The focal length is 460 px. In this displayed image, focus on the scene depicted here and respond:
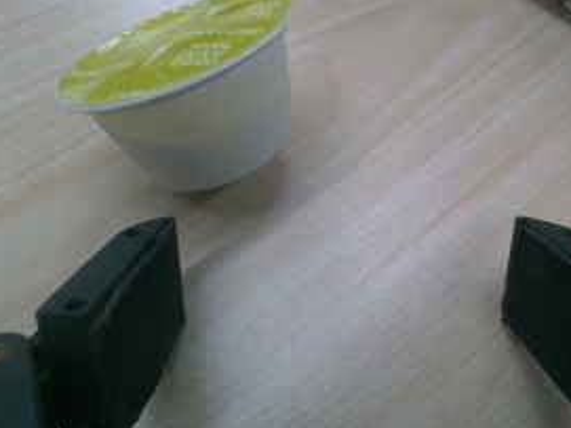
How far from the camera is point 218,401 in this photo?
98 millimetres

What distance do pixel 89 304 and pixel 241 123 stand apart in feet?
0.164

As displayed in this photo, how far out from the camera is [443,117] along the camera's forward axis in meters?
0.135

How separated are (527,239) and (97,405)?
0.251 ft

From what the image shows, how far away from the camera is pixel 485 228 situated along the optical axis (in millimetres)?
117

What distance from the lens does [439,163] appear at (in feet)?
0.416

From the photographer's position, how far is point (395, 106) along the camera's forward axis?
137 mm

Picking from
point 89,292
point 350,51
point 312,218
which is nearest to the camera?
point 89,292

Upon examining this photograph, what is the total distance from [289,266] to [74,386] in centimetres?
5.8

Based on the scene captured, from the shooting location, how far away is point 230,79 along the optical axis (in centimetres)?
8.9

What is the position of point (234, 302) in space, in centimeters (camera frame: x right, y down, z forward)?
(-1.2, 2.1, 10.9)

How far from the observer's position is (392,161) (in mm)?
128

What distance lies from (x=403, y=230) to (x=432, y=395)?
40mm

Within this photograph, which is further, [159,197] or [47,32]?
[47,32]

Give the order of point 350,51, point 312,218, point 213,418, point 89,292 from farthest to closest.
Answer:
point 350,51 > point 312,218 > point 213,418 > point 89,292

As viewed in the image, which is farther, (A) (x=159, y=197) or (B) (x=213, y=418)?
(A) (x=159, y=197)

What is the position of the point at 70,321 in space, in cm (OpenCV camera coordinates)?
(-2.9, 1.5, 6.2)

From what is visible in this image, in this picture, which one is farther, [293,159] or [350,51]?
[350,51]

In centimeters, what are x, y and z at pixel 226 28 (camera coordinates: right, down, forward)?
(-1.2, -3.9, 9.6)

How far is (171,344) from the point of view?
102mm

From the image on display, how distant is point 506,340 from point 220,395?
65 mm

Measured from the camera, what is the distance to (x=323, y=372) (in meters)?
0.100

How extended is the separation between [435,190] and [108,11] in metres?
0.126
